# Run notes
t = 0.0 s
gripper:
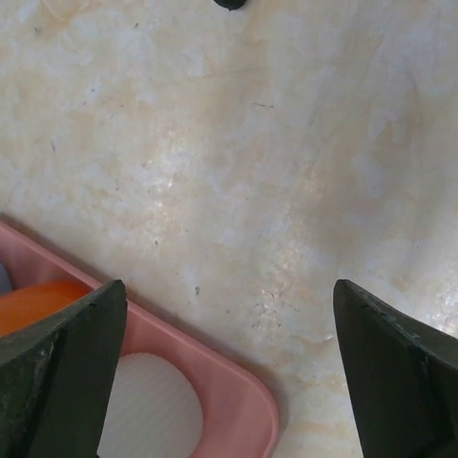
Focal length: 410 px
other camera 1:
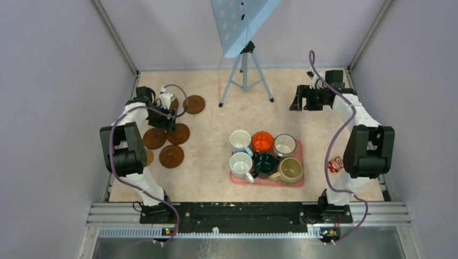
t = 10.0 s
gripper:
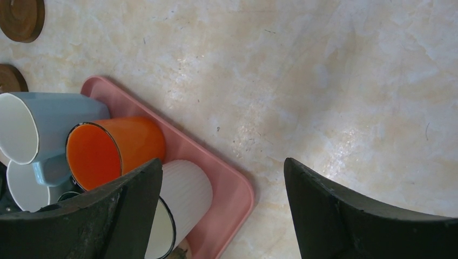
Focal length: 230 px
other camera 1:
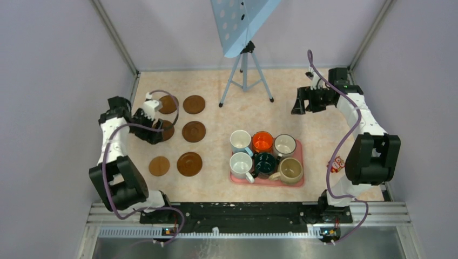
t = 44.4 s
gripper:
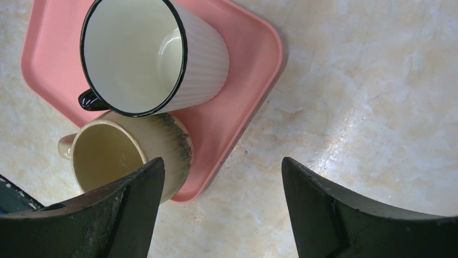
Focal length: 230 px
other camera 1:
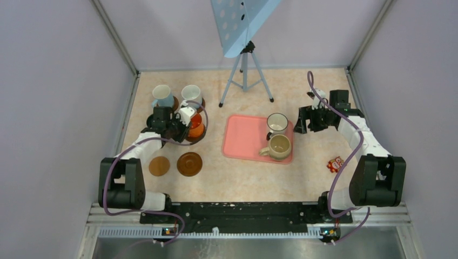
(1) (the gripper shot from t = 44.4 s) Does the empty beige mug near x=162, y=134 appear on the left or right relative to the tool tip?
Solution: Left.
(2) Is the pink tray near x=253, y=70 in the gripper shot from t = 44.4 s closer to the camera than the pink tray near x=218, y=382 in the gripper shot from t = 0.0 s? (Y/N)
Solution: Y.
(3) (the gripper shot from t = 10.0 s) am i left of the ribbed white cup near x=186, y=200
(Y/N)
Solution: N.
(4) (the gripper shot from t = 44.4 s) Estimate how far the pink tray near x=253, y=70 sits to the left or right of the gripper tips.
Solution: 2.9cm to the right.
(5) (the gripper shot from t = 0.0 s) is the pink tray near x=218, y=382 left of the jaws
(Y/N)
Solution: Y.
